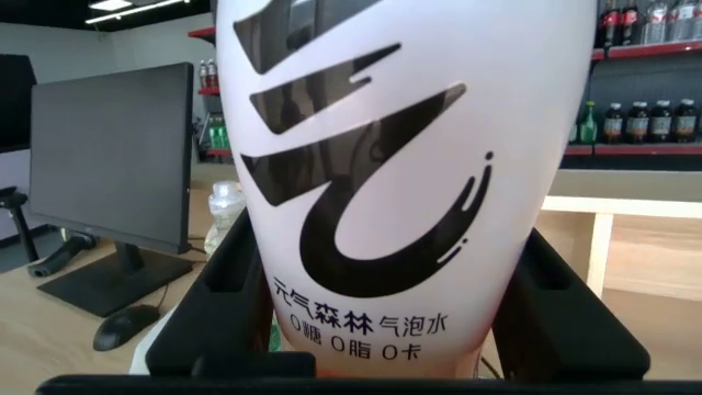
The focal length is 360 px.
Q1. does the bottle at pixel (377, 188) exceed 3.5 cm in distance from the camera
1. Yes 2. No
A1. 1

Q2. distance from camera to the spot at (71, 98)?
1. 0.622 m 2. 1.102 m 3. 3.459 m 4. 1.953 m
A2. 1

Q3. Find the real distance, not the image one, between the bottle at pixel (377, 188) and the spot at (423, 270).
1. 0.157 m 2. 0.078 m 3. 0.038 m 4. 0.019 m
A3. 4

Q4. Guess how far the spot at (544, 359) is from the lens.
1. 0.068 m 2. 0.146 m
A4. 1

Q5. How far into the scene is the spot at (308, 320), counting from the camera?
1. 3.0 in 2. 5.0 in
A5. 1

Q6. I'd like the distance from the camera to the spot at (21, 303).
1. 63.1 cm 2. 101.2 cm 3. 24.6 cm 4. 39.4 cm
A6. 1

